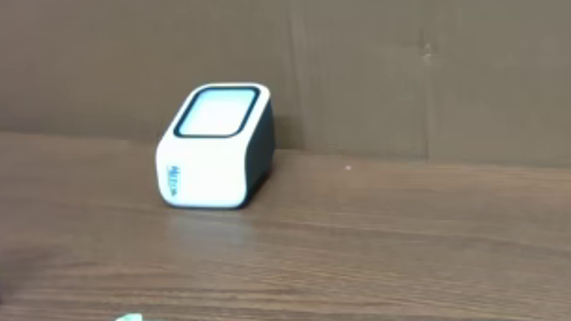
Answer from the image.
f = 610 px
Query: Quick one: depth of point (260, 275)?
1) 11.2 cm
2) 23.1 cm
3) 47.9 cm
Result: 3)
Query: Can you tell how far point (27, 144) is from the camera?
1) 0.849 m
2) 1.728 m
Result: 1)
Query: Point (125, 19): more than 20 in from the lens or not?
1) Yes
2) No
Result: 1)
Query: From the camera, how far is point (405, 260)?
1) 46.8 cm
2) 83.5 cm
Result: 1)
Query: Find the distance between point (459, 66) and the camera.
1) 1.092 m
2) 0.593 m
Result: 2)
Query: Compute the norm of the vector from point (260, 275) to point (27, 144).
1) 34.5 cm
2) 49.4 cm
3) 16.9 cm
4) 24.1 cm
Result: 2)
